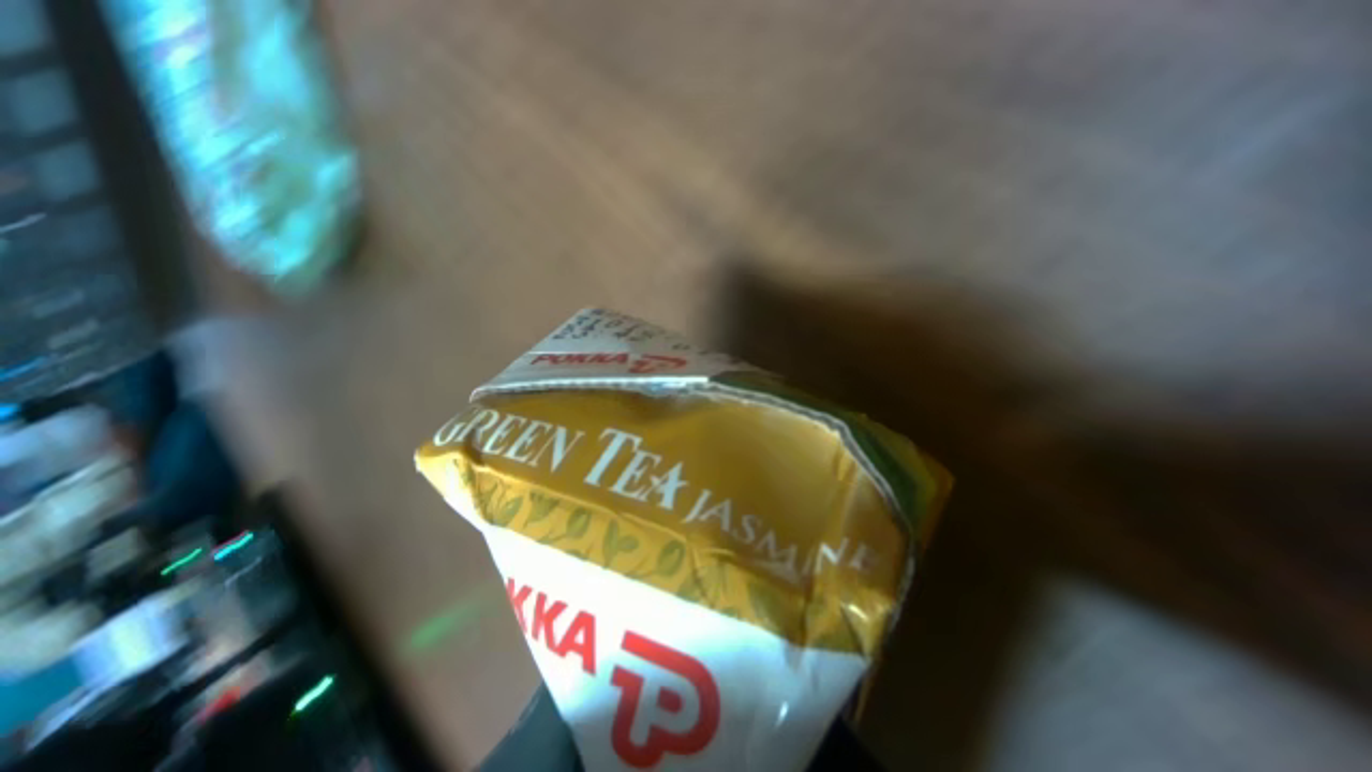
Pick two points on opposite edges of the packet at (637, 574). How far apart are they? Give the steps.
Real size ≈ 4.2 cm
Endpoints: (570, 722), (735, 362)
Size in the image = √((735 − 570)² + (722 − 362)²) = 396 px
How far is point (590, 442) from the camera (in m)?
0.074
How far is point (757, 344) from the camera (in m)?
0.115
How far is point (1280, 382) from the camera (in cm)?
6.7
